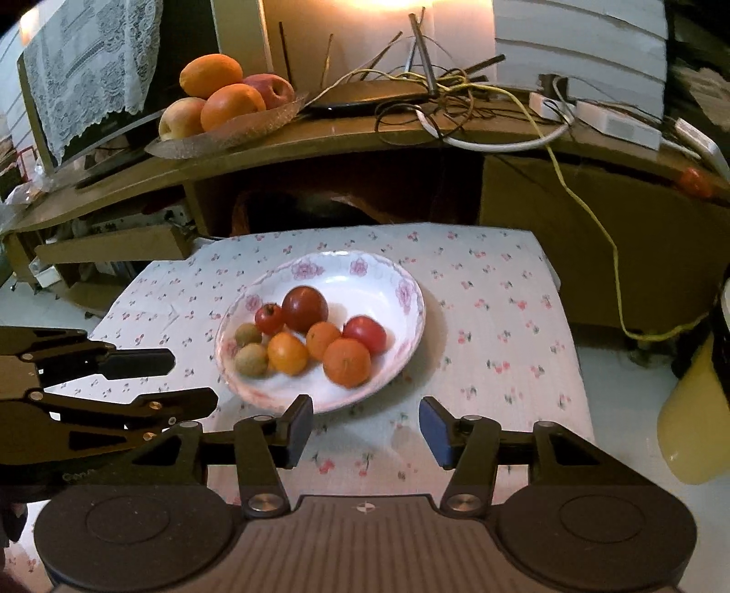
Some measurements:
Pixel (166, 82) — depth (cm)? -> The depth is 46.7 centimeters.
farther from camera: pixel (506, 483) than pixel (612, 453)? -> nope
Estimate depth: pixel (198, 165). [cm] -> Its depth is about 36.6 centimeters.
